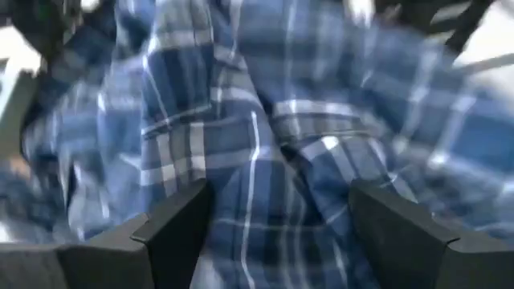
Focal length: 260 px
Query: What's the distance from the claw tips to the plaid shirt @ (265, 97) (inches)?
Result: Roughly 1.7 in.
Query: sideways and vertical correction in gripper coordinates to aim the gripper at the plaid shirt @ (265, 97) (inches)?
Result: Left: 0.3 in, then up: 1.4 in.
